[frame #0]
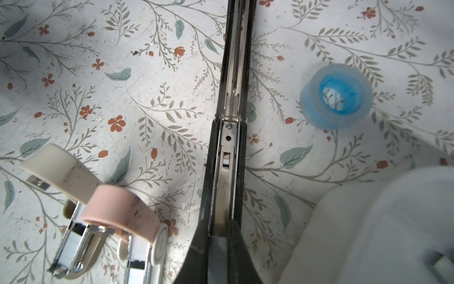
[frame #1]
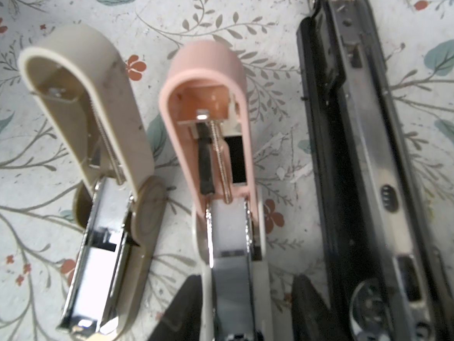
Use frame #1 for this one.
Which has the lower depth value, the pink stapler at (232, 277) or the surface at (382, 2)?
The pink stapler at (232, 277).
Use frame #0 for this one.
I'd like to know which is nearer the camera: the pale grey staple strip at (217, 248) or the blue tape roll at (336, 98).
The pale grey staple strip.
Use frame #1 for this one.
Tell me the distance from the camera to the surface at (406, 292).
3.2 in.
